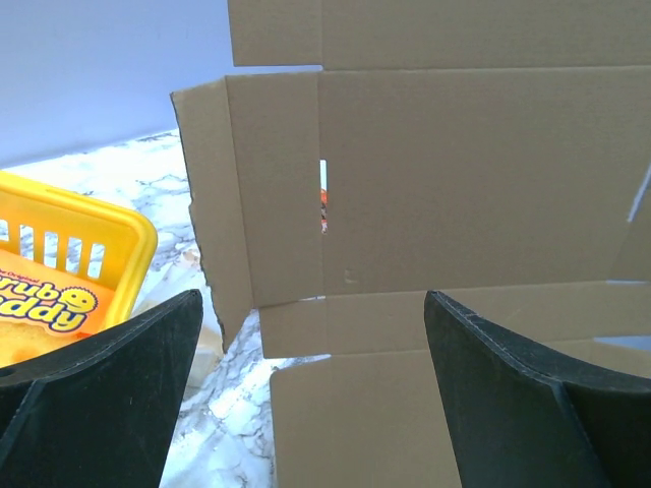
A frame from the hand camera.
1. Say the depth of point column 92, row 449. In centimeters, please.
8.1 centimeters
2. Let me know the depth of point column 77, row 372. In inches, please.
3.0 inches
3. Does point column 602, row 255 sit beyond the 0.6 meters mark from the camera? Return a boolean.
false
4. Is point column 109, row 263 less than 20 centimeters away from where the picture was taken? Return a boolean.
false
